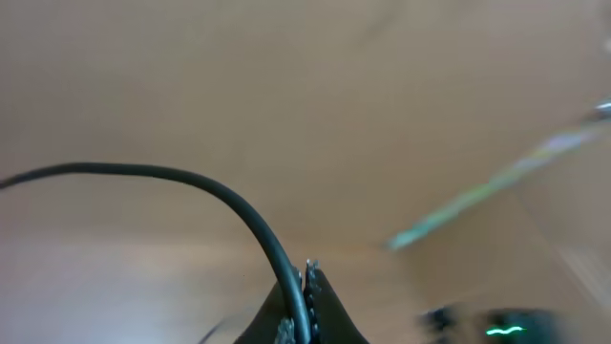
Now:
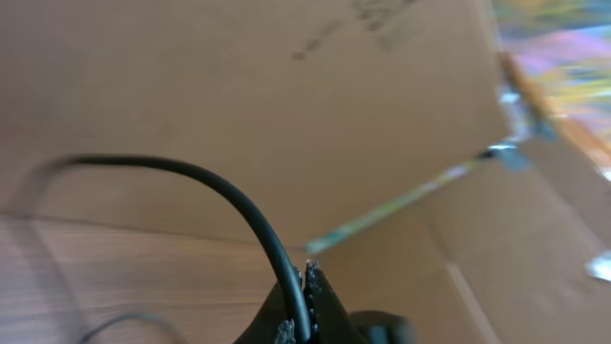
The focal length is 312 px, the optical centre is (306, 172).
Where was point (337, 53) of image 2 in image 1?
[408, 27]
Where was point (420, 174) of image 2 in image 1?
[515, 149]
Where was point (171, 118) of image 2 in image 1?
[244, 126]
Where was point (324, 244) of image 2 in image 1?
[409, 236]
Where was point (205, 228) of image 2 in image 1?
[287, 230]
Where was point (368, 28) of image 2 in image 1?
out of view
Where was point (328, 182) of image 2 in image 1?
[409, 170]
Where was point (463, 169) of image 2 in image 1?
[570, 137]
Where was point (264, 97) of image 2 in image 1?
[333, 90]
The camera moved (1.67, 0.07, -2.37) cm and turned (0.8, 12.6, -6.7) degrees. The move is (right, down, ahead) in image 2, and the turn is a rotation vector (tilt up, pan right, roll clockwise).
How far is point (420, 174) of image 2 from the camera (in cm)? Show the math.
Match in image 1: (515, 149)
Lens distortion: small
Without the rotation = (515, 149) rotated by (-0.8, -12.6, 6.7) degrees = (428, 174)
Disparity in x = 428 - 420 = 8 px, too small to triangulate
Estimated depth ≈ 86.5 cm
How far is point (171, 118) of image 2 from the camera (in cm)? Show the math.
Match in image 1: (244, 126)
Lens distortion: small
Without the rotation = (244, 126) rotated by (-0.8, -12.6, 6.7) degrees = (175, 116)
Disparity in x = 175 - 171 = 4 px, too small to triangulate
Estimated depth ≈ 45.3 cm
